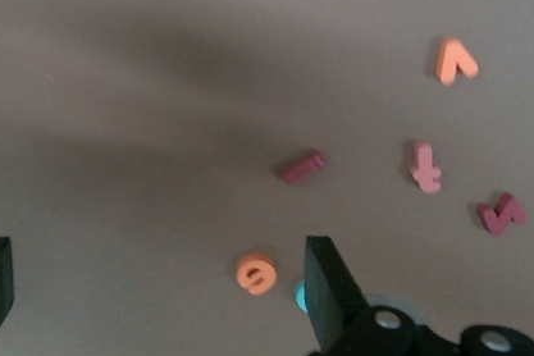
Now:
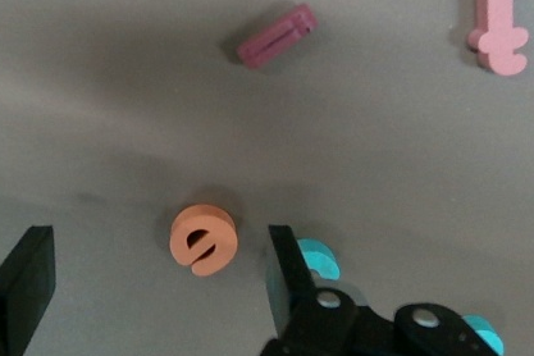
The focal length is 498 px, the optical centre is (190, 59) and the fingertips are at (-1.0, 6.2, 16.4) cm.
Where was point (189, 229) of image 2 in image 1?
[248, 267]
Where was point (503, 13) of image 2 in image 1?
[427, 160]
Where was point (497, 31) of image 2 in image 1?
[423, 169]
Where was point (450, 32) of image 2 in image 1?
[398, 166]
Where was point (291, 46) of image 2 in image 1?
[311, 173]
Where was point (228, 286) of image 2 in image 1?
[270, 301]
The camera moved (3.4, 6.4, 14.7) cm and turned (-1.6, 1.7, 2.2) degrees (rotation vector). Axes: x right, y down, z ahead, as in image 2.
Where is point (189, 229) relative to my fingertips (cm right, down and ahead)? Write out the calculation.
Same point in image 1: (248, 267)
Lens distortion: small
With the camera's turn undone = (248, 267) rotated by (1.6, -1.7, -2.2) degrees = (240, 248)
Shift in x = 240 - 189 = 51 px
Pixels from centre = 240 - 190 = 50 px
Depth = (focal length * move right - pixels from centre * move ahead) / shift = (498 * 3.4 - 50 * 14.7) / 51 = (1693.2 - 735) / 51 = 958.2 / 51 = 18.8 cm
Right of the camera = (x - centre x) * depth / focal length = (189 - 190) * 18.8 / 498 = 0.0 cm
Down from the camera = (y - centre y) * depth / focal length = (229 - 59) * 18.8 / 498 = 6.4 cm
From the fingertips = (right, down, depth) - fingertips = (0.0, 6.4, 18.8) - (-1.0, 6.2, 16.4) = (1.0, 0.2, 2.4) cm
Between the fingers? no
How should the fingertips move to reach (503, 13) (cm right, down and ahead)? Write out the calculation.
Same point in image 1: (427, 160)
Lens distortion: small
With the camera's turn undone = (427, 160) rotated by (1.6, -1.7, -2.2) degrees = (411, 136)
Shift in y = 136 - 13 = 123 px
Pixels from centre = 136 - 59 = 77 px
Depth = (focal length * move down - pixels from centre * move ahead) / shift = (498 * 6.4 - 77 * 14.7) / 123 = (3187.2 - 1131.9) / 123 = 2055.3 / 123 = 16.7 cm
Right of the camera = (x - centre x) * depth / focal length = (503 - 190) * 16.7 / 498 = 10.5 cm
Down from the camera = (y - centre y) * depth / focal length = (13 - 59) * 16.7 / 498 = -1.5 cm
From the fingertips = (right, down, depth) - fingertips = (10.5, -1.5, 16.7) - (-1.0, 6.2, 16.4) = (11.5, -7.7, 0.3) cm
Between the fingers? no
